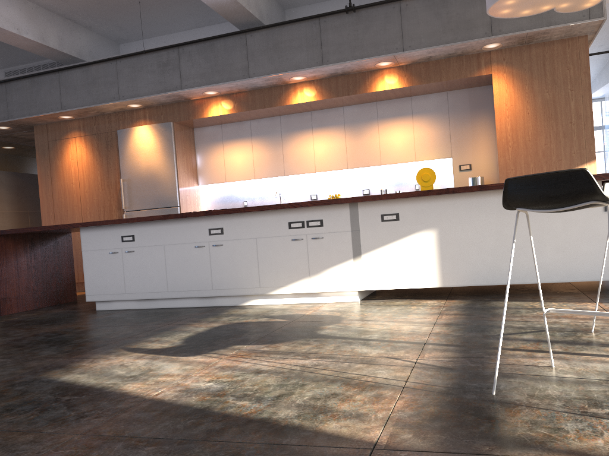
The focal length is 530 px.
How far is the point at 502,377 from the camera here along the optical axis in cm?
224

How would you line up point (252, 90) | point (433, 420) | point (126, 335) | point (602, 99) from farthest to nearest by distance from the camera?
point (602, 99)
point (252, 90)
point (126, 335)
point (433, 420)

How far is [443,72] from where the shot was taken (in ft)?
21.6

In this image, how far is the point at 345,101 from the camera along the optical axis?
7.23 meters

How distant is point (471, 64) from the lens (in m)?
6.48

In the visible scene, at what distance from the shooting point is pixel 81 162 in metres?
8.22

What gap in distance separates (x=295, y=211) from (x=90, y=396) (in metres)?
2.85

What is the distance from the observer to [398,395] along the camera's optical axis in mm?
2106

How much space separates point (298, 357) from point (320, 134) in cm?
525

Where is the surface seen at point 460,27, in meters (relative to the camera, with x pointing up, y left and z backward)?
(2.44, -1.52, -6.03)

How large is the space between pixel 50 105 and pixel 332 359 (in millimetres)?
6954

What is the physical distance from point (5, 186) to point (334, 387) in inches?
356

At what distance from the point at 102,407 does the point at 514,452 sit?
166cm

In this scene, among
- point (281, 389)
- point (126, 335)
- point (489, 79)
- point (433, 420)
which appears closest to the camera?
point (433, 420)

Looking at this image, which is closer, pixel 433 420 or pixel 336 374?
pixel 433 420

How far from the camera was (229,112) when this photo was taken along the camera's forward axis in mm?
7459

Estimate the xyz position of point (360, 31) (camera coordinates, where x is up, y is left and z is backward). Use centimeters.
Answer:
(253, -40, -637)

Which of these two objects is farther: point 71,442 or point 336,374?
point 336,374

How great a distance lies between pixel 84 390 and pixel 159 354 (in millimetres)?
723

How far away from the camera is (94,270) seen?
567cm

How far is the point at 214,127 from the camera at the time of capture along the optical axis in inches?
320

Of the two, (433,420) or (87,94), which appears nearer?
(433,420)

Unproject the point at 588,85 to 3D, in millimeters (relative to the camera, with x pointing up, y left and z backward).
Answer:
(1786, -3033, -6110)
